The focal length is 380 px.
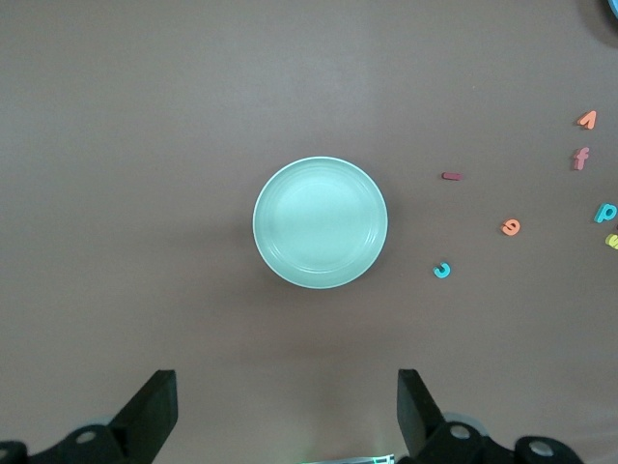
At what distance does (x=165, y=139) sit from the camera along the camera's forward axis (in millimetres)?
536

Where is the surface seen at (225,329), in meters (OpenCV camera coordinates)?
(-0.141, 0.152, 0.610)

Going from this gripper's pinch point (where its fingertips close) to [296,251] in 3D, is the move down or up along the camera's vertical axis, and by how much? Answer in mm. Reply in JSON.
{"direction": "up", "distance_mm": 38}

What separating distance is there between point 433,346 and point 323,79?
46.2 centimetres

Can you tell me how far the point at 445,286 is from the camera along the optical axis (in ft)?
1.996

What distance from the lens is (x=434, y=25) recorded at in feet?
1.689

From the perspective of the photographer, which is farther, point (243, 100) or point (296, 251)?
point (296, 251)

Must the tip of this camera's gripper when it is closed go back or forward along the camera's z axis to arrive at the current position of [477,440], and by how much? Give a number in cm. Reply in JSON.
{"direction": "back", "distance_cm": 6.4}

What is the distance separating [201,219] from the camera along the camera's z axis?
0.566 meters

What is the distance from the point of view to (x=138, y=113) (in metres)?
0.526

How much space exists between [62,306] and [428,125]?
2.074 feet

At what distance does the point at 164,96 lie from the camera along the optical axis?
1.713 ft

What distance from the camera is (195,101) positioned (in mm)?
526

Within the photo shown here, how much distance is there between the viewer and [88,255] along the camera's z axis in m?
0.572

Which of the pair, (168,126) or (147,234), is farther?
(147,234)

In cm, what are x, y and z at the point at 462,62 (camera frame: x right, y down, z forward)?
(21.3, -24.7, 52.8)

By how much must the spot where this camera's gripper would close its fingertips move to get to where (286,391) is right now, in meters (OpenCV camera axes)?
(-0.034, 0.206, 0.479)

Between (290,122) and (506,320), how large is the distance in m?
0.480

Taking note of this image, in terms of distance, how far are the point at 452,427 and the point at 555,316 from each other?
0.647 metres

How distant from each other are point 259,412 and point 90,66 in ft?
1.962

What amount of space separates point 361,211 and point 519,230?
256 millimetres

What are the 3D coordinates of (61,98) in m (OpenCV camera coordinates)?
(-0.350, -0.192, 0.517)

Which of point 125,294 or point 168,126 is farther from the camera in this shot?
point 125,294

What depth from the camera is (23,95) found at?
51.4 centimetres

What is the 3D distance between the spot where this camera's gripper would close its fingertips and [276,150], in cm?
42.8
